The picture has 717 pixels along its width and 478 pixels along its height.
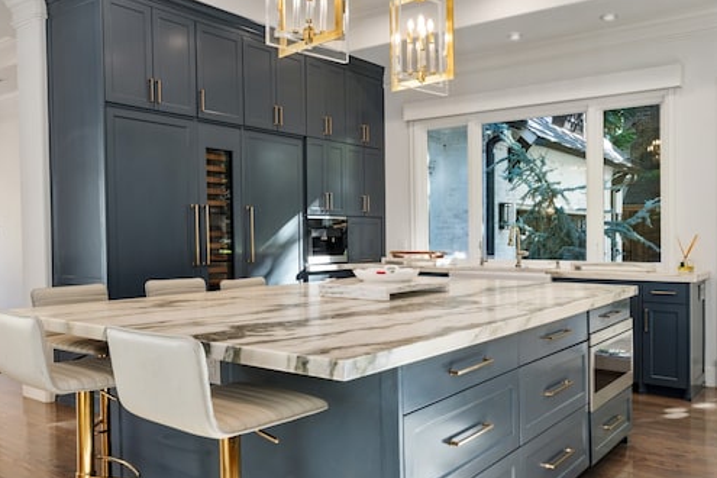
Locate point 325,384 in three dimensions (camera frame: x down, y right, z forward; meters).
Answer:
(0.40, -0.09, 1.76)

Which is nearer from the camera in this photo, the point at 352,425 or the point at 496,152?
the point at 352,425

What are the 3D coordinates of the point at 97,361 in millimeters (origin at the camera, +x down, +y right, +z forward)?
(447, -953, 2295)

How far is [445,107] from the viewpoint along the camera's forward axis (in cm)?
596

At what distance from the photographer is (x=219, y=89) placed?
4.63 metres

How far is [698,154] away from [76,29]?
450cm

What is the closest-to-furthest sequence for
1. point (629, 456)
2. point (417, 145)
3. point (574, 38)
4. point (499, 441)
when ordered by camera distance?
1. point (499, 441)
2. point (629, 456)
3. point (574, 38)
4. point (417, 145)

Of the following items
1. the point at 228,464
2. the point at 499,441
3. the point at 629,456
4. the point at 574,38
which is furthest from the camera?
the point at 574,38

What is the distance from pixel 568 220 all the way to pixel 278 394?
14.2ft

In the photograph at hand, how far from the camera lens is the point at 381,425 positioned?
1.64 meters

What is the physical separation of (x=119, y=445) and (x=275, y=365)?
118cm

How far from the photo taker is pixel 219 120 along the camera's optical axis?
4632mm

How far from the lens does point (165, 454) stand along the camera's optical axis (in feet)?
7.18

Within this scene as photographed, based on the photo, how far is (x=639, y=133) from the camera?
5125mm

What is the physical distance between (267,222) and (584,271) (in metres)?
2.47

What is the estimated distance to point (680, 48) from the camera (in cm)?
486

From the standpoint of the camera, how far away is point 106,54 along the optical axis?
3913mm

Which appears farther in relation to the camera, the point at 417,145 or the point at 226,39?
the point at 417,145

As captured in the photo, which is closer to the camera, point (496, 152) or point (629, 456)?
point (629, 456)

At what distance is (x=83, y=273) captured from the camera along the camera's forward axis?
13.3 ft

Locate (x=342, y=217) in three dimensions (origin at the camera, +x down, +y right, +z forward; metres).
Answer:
(-0.20, -0.15, 5.92)

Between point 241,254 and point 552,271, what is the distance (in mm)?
2384

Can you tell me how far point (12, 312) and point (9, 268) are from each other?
6.17 meters
